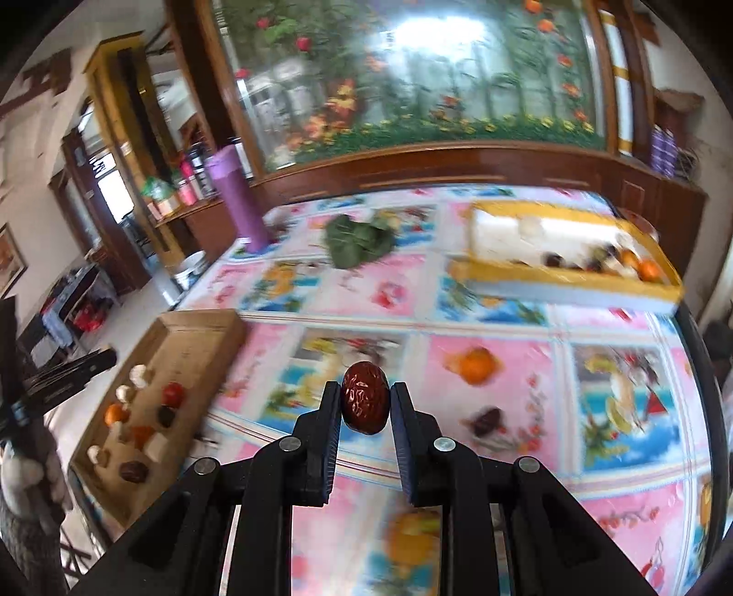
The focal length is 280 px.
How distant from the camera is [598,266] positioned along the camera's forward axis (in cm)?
25.4

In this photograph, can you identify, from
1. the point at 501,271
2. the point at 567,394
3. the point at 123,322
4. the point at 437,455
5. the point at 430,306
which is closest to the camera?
the point at 437,455

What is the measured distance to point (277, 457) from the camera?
0.224 ft

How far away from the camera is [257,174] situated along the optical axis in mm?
1349

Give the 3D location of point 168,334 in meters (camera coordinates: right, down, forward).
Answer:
(-0.333, 0.031, 0.402)

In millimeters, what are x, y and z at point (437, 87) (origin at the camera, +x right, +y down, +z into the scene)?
(323, -986, 885)

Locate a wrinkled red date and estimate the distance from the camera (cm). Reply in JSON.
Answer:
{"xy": [365, 404], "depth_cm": 11.2}

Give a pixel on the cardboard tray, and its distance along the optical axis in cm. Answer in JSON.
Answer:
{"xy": [197, 321], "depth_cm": 36.7}

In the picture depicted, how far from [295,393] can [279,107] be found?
1.46m

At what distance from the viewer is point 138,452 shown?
0.758ft

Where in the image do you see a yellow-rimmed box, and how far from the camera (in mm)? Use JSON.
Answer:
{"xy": [568, 274], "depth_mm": 221}

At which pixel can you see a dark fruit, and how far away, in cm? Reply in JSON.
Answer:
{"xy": [488, 420], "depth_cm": 19.6}

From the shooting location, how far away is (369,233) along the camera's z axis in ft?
1.31

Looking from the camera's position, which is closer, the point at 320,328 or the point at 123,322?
the point at 320,328

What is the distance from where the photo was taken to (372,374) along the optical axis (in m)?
0.12

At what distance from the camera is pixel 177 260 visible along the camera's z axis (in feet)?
6.33

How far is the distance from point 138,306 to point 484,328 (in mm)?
3472

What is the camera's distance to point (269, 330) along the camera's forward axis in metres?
0.34

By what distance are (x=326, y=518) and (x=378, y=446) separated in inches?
2.83

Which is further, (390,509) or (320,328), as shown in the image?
(320,328)

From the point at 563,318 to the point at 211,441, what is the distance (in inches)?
15.24
